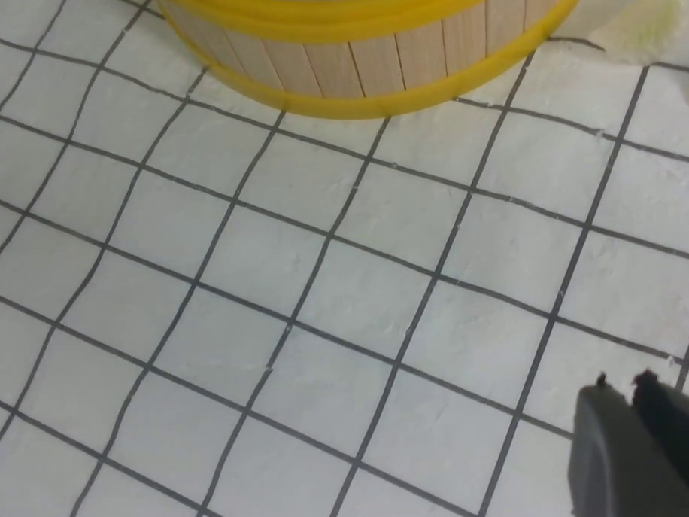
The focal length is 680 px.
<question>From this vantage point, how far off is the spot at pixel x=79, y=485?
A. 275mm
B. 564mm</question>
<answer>A</answer>
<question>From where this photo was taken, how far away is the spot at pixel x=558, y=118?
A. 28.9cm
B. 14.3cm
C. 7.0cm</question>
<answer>A</answer>
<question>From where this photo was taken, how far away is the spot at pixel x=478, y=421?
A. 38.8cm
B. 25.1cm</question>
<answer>B</answer>
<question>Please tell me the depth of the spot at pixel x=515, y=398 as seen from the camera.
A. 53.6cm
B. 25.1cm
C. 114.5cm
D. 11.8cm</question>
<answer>B</answer>
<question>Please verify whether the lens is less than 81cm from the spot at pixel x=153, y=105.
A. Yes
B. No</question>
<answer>A</answer>
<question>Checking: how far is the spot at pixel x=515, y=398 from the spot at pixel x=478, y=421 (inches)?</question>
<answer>0.6in.</answer>
